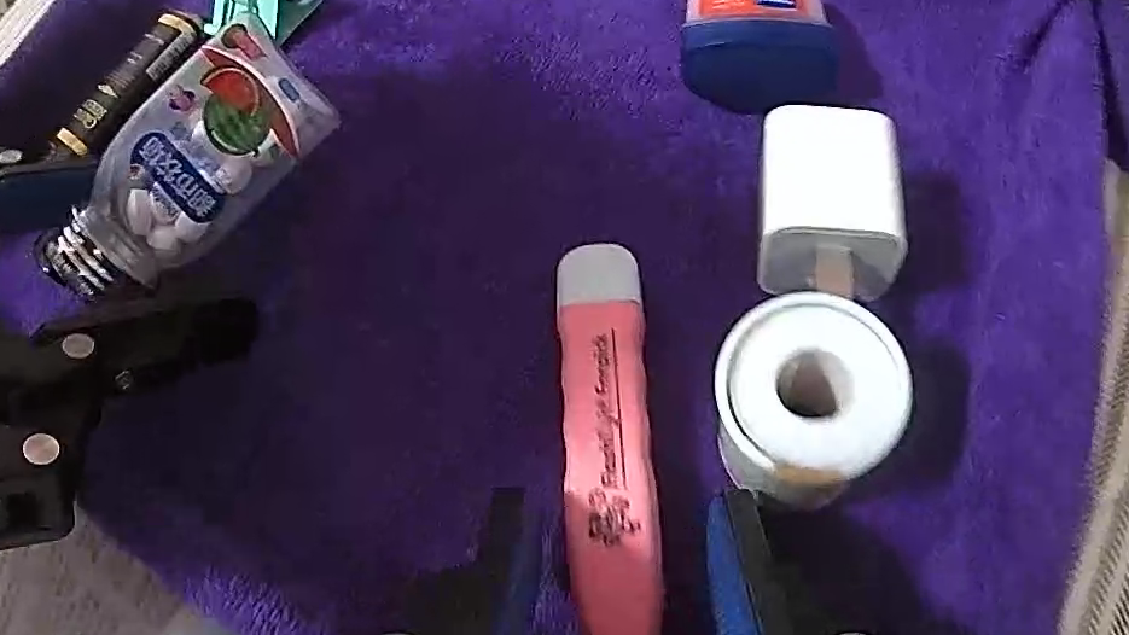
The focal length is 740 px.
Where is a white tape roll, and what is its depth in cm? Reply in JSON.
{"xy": [813, 380], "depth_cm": 11.4}
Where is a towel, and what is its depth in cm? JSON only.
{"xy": [490, 48], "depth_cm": 19.0}
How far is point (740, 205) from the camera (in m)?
0.159
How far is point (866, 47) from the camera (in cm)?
17.1
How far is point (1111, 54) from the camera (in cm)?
13.7
